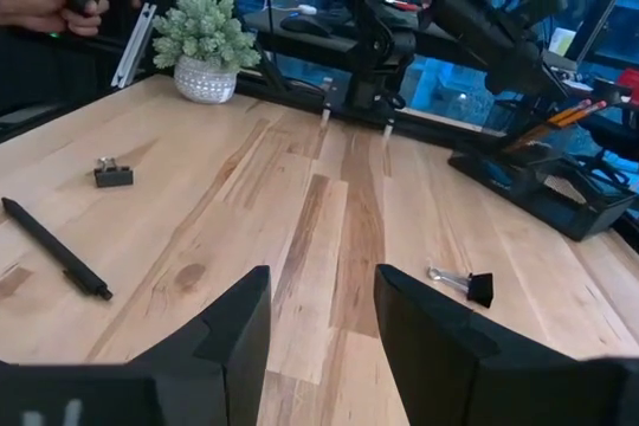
A person stands in front of the camera, facing it. Which of their hands, right or left, is farther from the black metal binder clip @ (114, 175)?
Left
Is the horizontal gap from the black metal binder clip to the left edge bigger than half the image width?
No
